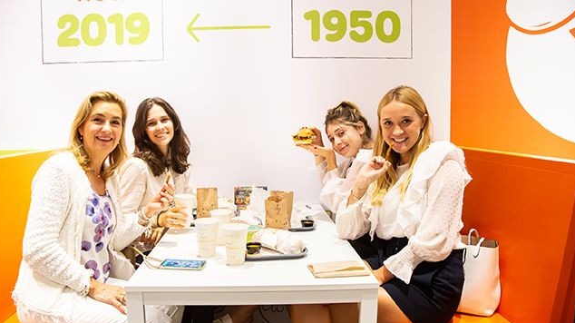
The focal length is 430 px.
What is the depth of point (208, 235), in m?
1.65
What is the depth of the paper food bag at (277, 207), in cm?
207.9
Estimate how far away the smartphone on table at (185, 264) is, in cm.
156.1
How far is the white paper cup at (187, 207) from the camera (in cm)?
219.5
